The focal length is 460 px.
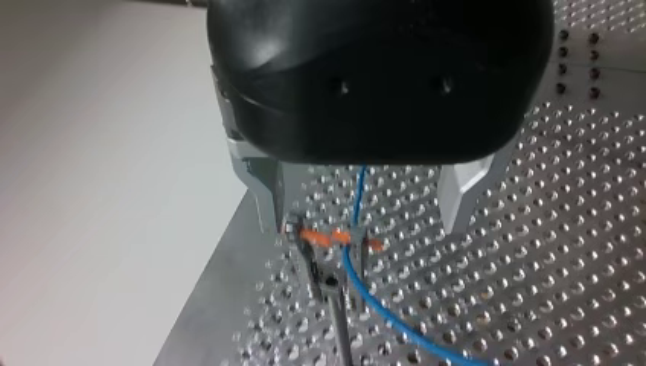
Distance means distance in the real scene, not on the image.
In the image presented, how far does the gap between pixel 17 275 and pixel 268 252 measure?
0.22 m

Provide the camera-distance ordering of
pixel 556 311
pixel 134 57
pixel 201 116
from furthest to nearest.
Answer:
1. pixel 134 57
2. pixel 201 116
3. pixel 556 311

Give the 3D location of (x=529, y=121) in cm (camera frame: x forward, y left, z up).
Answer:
(43.6, -19.0, 6.7)

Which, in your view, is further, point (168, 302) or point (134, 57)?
point (134, 57)

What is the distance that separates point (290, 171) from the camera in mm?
427

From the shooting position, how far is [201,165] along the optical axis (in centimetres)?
45.0

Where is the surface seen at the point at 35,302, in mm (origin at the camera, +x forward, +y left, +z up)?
(377, 236, -89)

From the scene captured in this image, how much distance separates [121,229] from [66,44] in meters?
0.37

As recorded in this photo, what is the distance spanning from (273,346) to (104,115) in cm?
34.9

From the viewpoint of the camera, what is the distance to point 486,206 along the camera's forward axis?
38.2 centimetres

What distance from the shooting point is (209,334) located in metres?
0.34

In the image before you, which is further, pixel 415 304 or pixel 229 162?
pixel 229 162

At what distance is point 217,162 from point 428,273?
0.23 metres

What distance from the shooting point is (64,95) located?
0.56 metres

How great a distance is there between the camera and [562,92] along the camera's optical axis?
45.4 centimetres

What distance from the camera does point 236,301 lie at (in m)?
0.35

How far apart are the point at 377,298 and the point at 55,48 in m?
0.57

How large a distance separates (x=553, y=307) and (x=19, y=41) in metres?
0.74

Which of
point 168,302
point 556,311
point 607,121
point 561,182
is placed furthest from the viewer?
point 607,121

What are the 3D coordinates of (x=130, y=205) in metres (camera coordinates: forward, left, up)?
(0.429, 0.181, -0.011)

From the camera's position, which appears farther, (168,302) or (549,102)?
(549,102)

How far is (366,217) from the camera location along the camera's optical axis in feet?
1.28

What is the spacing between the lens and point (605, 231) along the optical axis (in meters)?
0.36
